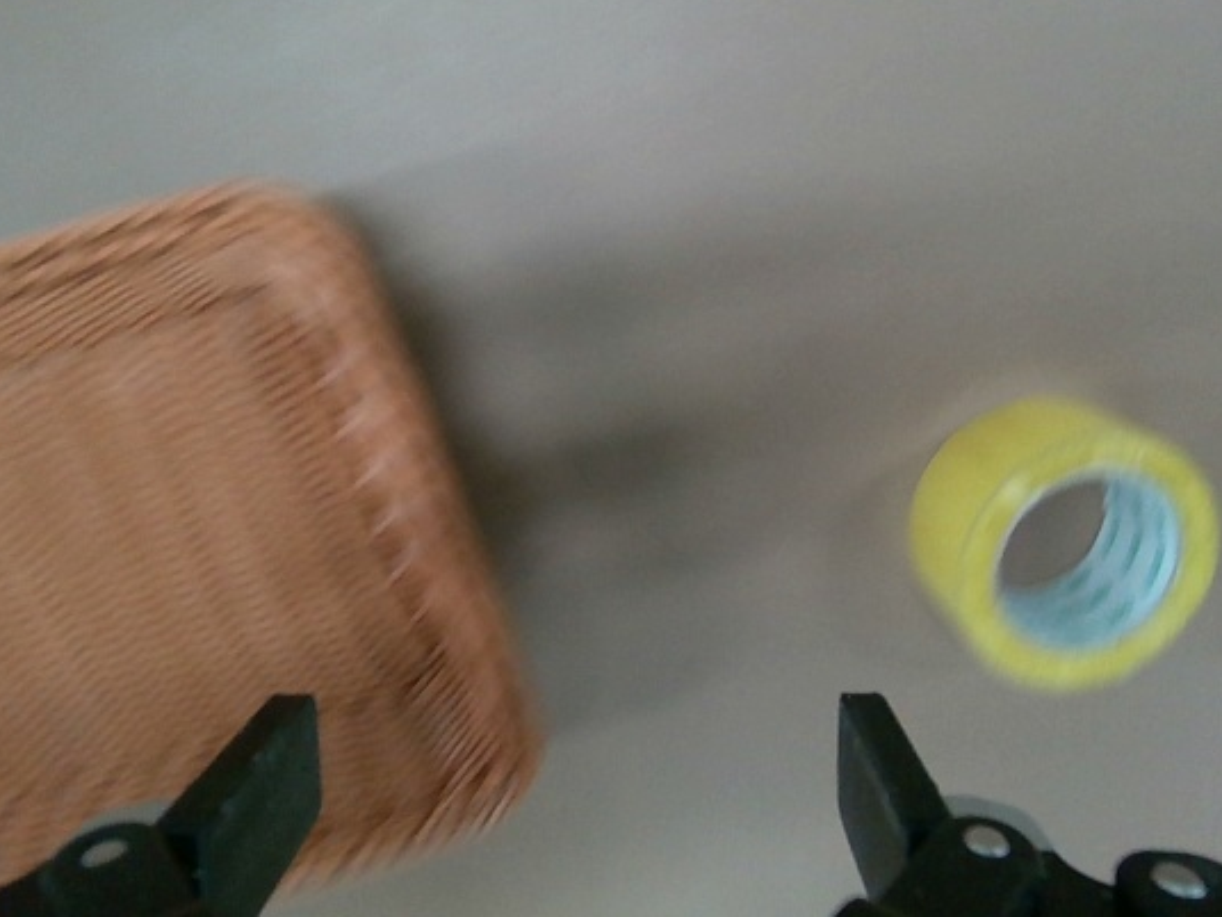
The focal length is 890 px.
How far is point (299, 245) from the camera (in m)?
0.26
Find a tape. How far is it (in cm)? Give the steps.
Position in the image: (1081, 630)
Opposite edges: (957, 431), (1168, 642)
Size in pixels = sqrt((1168 - 957)^2 + (642 - 431)^2) = 298 px
Actual size ≈ 12.3 cm
Distance from the camera = focal length * actual size / size in pixels = 890 * 12.3 / 298 = 36.7 cm
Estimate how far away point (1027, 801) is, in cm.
42.6
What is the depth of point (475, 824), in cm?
32.2
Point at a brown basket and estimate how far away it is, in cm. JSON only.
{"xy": [181, 507], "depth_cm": 33.6}
